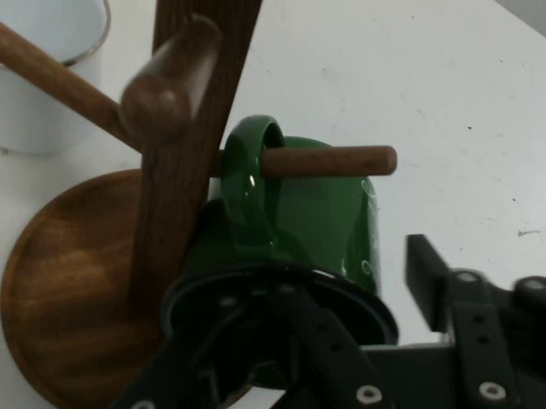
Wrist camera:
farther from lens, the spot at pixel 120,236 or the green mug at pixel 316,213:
The spot at pixel 120,236
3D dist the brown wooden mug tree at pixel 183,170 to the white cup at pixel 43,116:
148 mm
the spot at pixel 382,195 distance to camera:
358 mm
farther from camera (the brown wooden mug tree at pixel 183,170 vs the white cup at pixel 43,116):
The white cup
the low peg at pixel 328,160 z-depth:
160 mm
